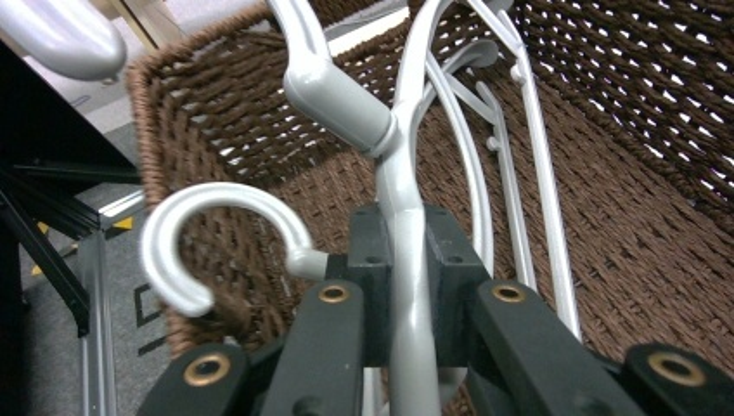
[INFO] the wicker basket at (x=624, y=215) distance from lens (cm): 21.9
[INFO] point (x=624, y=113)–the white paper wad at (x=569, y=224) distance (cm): Not in this picture.
